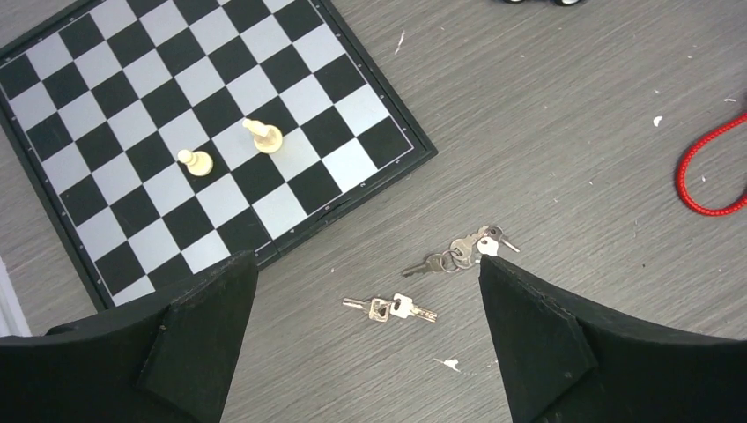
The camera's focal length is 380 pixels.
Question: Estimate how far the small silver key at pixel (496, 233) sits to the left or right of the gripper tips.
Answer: 11.0 cm right

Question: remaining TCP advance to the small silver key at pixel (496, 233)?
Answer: 11.6 cm

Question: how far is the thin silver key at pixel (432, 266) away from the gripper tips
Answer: 18.9 cm

